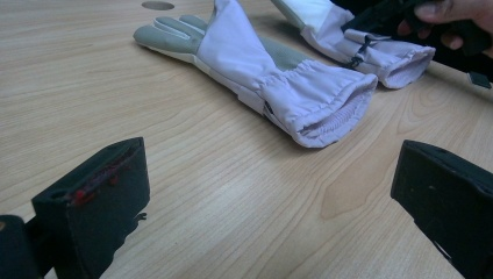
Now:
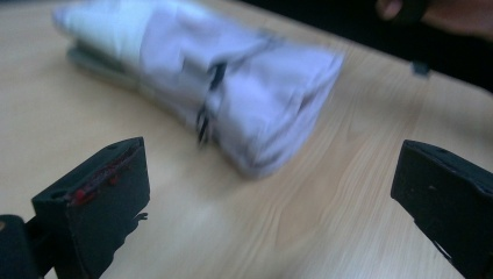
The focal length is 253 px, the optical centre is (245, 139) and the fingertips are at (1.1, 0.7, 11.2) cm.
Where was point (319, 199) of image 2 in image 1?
[366, 181]
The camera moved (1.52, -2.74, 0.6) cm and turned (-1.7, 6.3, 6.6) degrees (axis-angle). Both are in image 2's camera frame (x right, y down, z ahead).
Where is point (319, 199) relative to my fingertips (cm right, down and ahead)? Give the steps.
In image 1: (366, 181)
Lens distortion: small
Without the rotation = (366, 181) rotated by (1.7, -6.3, -6.6) degrees = (336, 160)
Parallax in y = 160 − 199 = -39 px
Pixels from centre = 160 − 139 = 21 px
Depth = (focal length × move down − pixels from centre × move ahead) ÷ parallax = (253 × (-2.74) − 21 × 0.6) ÷ (-39) = (-693.22 − 12.6) ÷ (-39) = -705.82 ÷ (-39) = 18.1 cm
Right of the camera = (x − centre x) × depth ÷ focal length = (319 − 245) × 18.1 ÷ 253 = 5.3 cm
Down from the camera = (y − centre y) × depth ÷ focal length = (199 − 139) × 18.1 ÷ 253 = 4.3 cm
Offset = (right, down, depth) − fingertips = (5.3, 4.3, 18.1) − (1.1, 0.7, 11.2) = (4.2, 3.6, 6.9) cm
Between the fingers? no
